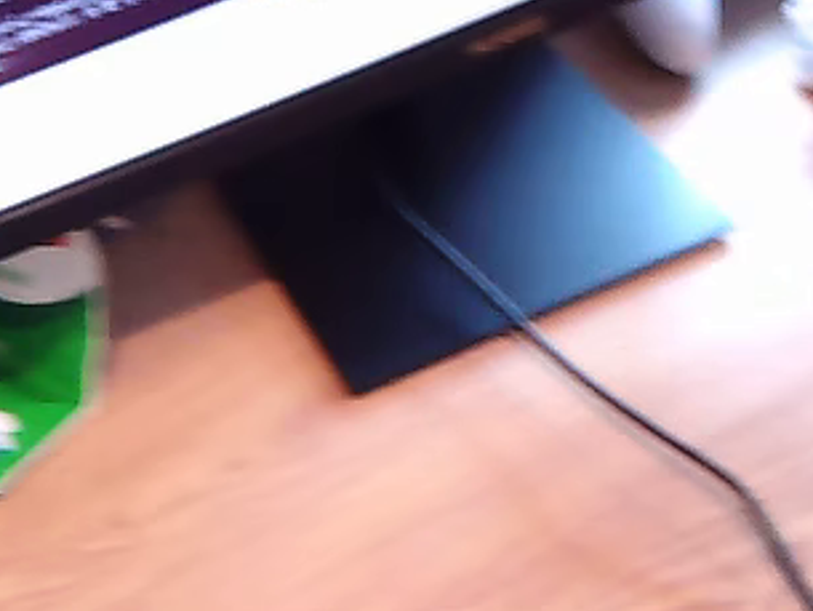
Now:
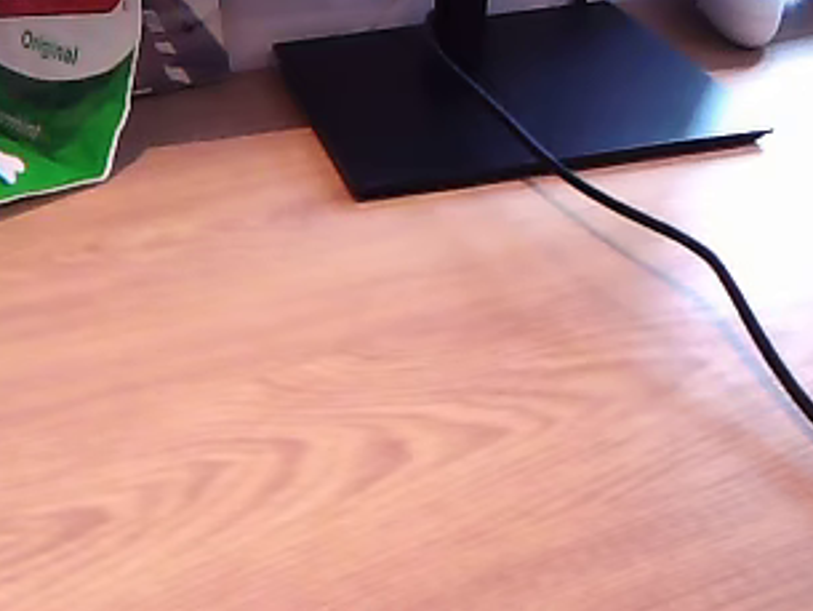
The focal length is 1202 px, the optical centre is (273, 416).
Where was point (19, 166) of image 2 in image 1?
[9, 424]
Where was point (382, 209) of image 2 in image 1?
[382, 406]
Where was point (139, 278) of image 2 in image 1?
[175, 563]
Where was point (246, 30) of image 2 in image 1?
hidden
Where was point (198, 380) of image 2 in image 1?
out of view
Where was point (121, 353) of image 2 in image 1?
out of view
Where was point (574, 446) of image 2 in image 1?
out of view
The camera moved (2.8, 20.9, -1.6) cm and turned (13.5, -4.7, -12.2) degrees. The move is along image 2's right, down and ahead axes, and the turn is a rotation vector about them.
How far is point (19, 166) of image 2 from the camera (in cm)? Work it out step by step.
Match in image 1: (9, 424)
Lens distortion: small
Without the rotation = (9, 424) rotated by (-13.5, 4.7, 12.2) degrees = (79, 662)
Parallax in y = 662 - 166 = 496 px
Pixels from centre = 662 - 416 = 246 px
Depth = (focal length × move down - pixels from centre × move ahead) / parallax = (1202 × 20.9 - 246 × (-1.6)) / 496 = (25121.8 - (-393.6)) / 496 = 25515.4 / 496 = 51.4 cm
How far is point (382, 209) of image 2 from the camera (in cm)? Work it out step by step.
Match in image 1: (382, 406)
Lens distortion: small
Without the rotation = (382, 406) rotated by (-13.5, 4.7, 12.2) degrees = (455, 729)
Parallax in y = 729 - 209 = 520 px
Pixels from centre = 729 - 416 = 313 px
Depth = (focal length × move down - pixels from centre × move ahead) / parallax = (1202 × 20.9 - 313 × (-1.6)) / 520 = (25121.8 - (-500.8)) / 520 = 25622.6 / 520 = 49.3 cm
